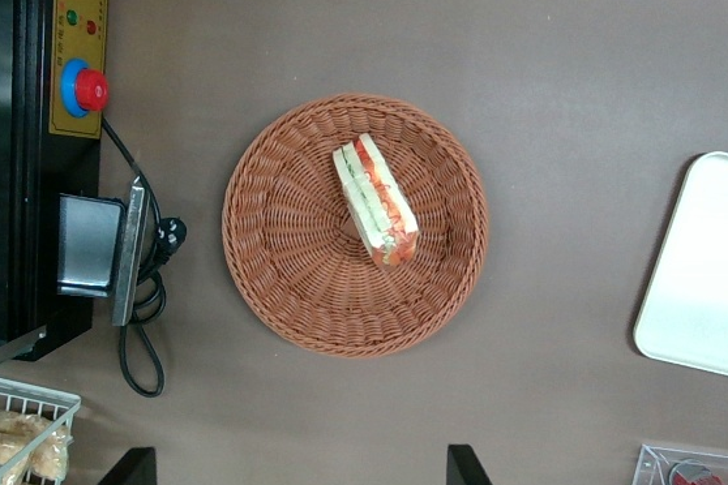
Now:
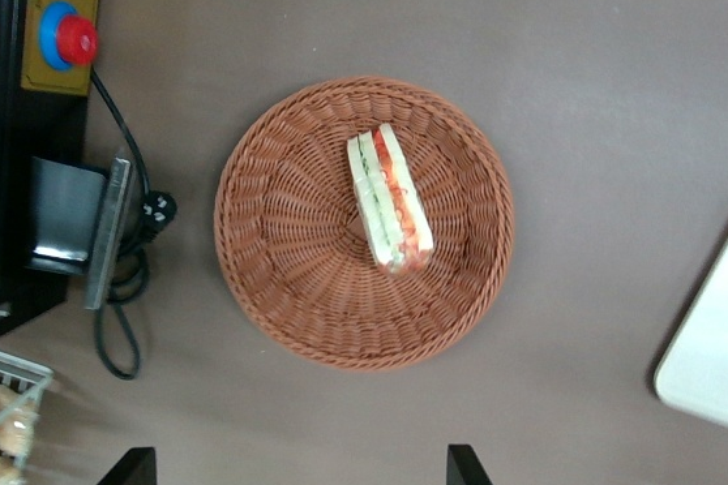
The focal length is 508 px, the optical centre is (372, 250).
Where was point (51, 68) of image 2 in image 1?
[71, 115]
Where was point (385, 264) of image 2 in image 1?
[378, 249]
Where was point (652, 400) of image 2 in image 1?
[636, 356]
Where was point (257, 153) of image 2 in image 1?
[255, 171]
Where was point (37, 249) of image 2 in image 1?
[65, 278]
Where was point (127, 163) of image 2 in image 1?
[142, 190]
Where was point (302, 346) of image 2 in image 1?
[312, 340]
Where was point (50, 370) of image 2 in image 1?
[78, 397]
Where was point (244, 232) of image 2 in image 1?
[250, 244]
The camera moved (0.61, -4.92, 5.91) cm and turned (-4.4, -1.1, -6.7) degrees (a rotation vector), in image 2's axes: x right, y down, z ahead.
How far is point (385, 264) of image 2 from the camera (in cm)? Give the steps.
In image 1: (378, 249)
Lens distortion: small
With the camera's turn undone = (378, 249) rotated by (4.4, 1.1, 6.7) degrees = (390, 211)
Shift in y = 211 − 264 = -53 px
Pixels from centre = 211 − 250 = -39 px
Depth = (focal length × move down − pixels from centre × move ahead) / shift = (508 × (-4.92) − (-39) × 5.91) / (-53) = (-2499.36 − (-230.49)) / (-53) = -2268.87 / (-53) = 42.8 cm
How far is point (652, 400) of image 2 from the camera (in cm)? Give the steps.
In image 1: (636, 356)
Lens distortion: small
With the camera's turn undone = (636, 356) rotated by (4.4, 1.1, 6.7) degrees = (632, 347)
Shift in y = 347 − 400 = -53 px
Pixels from centre = 347 − 250 = 97 px
Depth = (focal length × move down − pixels from centre × move ahead) / shift = (508 × (-4.92) − 97 × 5.91) / (-53) = (-2499.36 − 573.27) / (-53) = -3072.63 / (-53) = 58.0 cm
